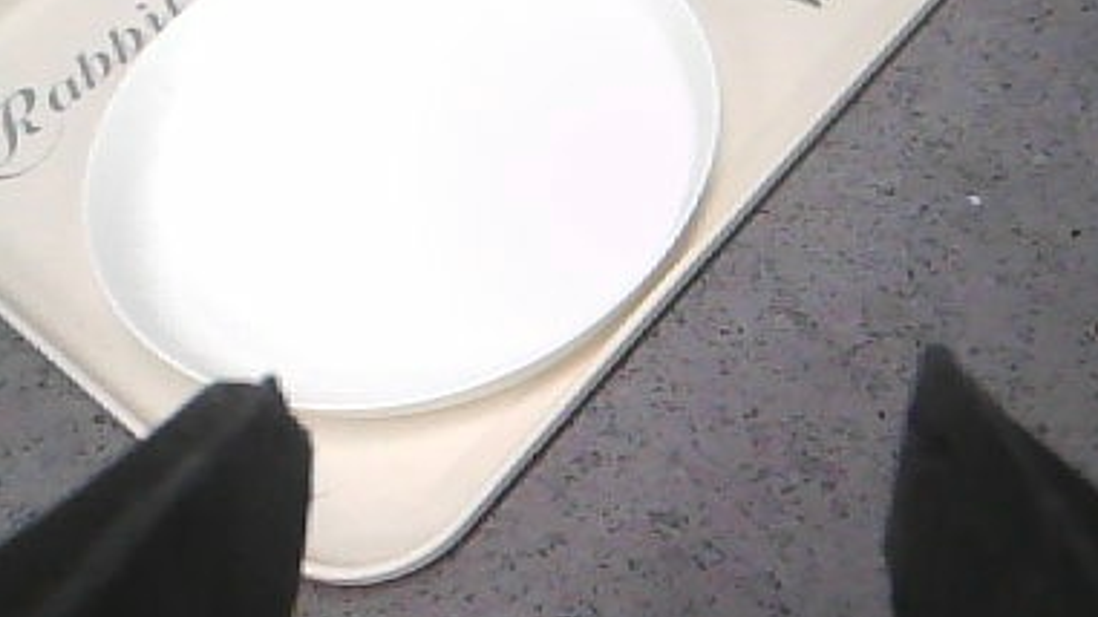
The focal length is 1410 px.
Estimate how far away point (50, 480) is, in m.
0.374
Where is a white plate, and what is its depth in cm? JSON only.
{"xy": [413, 151], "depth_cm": 41.8}
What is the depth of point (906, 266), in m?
0.377
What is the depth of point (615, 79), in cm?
42.2
